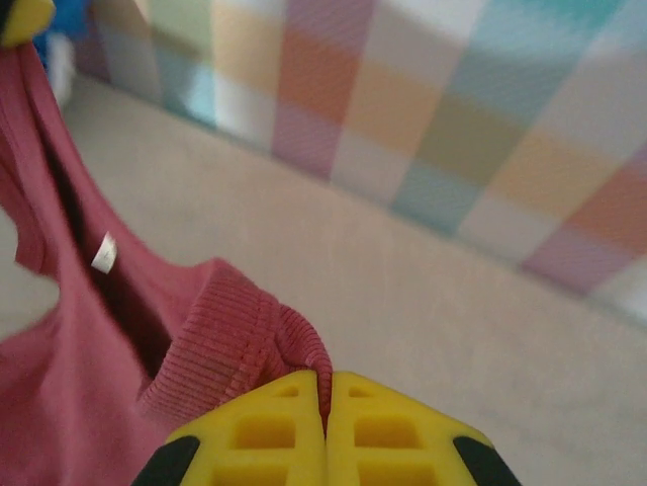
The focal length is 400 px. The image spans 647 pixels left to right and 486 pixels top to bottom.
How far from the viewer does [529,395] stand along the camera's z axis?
1.287 ft

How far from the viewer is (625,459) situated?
1.220 ft

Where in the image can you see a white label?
(103, 253)

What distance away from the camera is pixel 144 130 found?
1.684 ft

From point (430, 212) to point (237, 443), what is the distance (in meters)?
0.456

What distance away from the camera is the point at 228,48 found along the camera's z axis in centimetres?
44.9

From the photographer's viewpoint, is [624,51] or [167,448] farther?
[624,51]

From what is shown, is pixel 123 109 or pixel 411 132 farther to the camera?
pixel 123 109

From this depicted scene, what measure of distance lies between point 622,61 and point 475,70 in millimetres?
107

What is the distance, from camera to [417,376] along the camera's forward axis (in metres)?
0.385

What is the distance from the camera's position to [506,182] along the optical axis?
16.54 inches

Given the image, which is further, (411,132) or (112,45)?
(112,45)

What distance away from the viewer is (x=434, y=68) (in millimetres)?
369

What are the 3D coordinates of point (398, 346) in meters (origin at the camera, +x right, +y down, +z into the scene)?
(0.081, 0.103, 0.400)

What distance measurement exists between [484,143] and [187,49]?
1.178 feet

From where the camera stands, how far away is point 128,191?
453 mm

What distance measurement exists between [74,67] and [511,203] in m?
0.613

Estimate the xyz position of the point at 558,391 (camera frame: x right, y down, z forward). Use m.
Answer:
(0.244, 0.149, 0.400)
